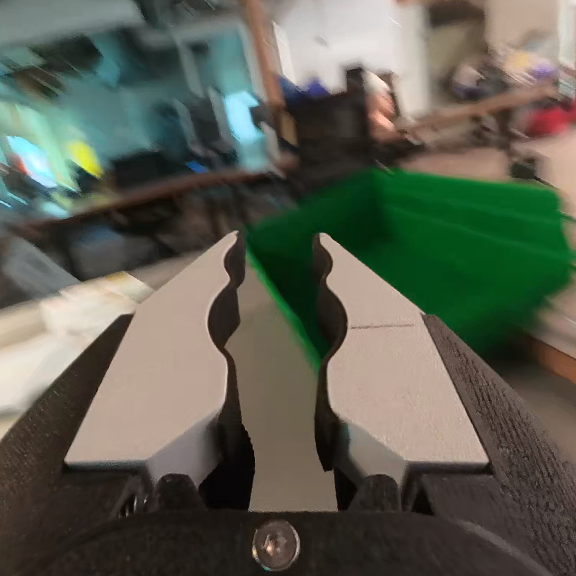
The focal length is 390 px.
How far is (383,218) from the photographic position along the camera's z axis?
54.8cm

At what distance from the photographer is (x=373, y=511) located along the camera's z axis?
0.058 metres

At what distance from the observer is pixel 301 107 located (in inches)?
79.50

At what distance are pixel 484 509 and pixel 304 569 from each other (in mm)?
28

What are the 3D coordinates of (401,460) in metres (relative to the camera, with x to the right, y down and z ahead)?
(0.018, 0.028, 0.065)

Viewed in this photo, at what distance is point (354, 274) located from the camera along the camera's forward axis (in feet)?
0.359

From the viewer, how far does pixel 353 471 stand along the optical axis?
75 millimetres

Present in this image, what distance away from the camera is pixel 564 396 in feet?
0.891

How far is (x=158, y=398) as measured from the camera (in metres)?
0.075

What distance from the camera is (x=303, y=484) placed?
0.837 feet

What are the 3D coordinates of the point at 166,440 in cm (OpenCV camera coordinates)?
(-2.1, 2.6, 6.7)

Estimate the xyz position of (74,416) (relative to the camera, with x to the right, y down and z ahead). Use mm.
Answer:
(-39, 23, 72)

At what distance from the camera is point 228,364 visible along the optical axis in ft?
0.269
